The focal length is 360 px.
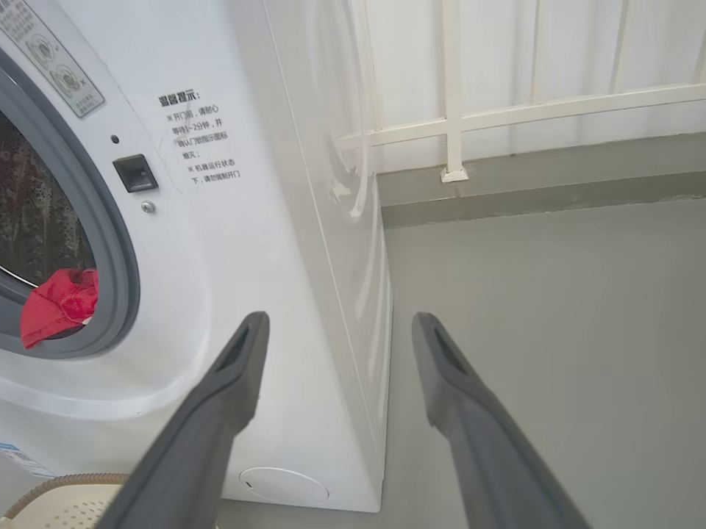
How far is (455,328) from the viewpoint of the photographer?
672mm

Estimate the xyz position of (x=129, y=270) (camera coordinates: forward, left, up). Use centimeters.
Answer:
(25.6, 16.7, -0.5)

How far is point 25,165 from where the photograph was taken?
18.88 inches

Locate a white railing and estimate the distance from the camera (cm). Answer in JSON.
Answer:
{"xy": [521, 110], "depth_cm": 87.6}

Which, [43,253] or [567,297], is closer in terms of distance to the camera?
[43,253]

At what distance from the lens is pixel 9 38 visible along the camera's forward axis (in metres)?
0.17

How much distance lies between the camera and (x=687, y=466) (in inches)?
16.54

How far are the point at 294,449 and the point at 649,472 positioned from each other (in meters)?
0.42

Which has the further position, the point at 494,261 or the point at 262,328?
the point at 494,261

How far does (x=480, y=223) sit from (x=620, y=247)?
301 mm

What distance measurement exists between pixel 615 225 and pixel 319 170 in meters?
0.87

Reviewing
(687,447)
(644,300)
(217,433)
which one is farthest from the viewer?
(644,300)

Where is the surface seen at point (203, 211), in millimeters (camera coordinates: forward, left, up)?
(196, 84, 29)

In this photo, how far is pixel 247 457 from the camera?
35.5 centimetres

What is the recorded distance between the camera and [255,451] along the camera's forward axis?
345mm

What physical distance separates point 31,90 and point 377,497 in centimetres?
45.2

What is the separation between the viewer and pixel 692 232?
2.568 ft

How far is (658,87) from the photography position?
0.83 m
